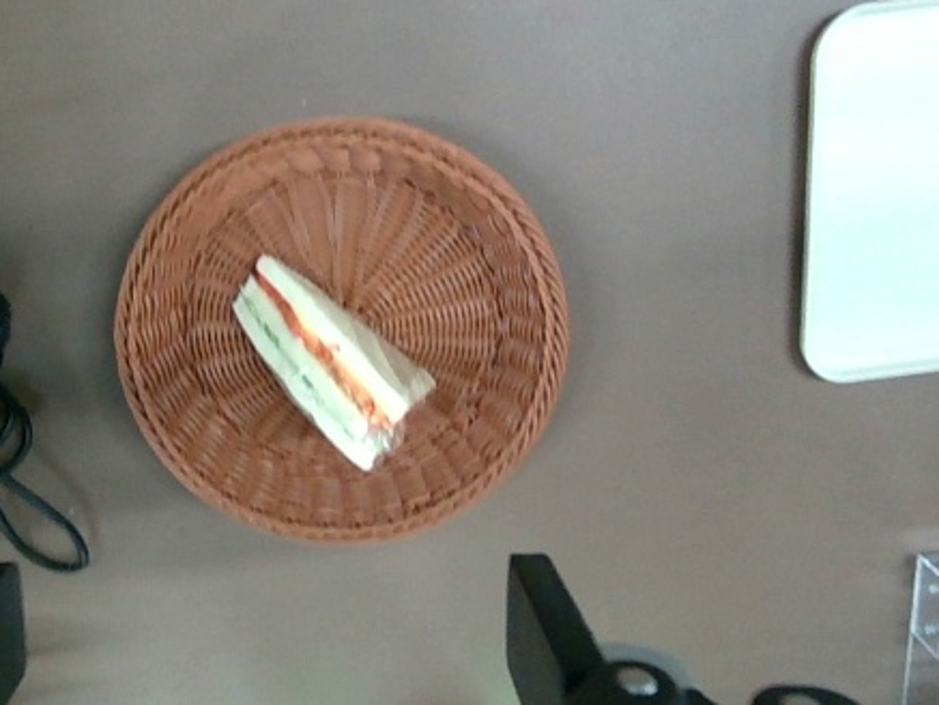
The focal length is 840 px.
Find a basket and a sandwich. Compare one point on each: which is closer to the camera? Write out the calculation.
Basket: pixel (185, 411), depth: about 57.4 cm
Sandwich: pixel (327, 362), depth: about 50.2 cm
Compare the depths: 50.2 < 57.4
Answer: sandwich
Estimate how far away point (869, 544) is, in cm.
66.4
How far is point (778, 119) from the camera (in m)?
0.562
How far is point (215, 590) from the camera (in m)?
0.652
